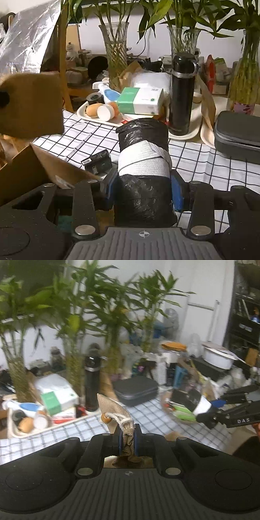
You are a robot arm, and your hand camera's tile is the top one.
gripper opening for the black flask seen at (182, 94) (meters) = 0.063
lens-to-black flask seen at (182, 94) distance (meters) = 0.511
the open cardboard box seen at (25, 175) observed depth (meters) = 0.322
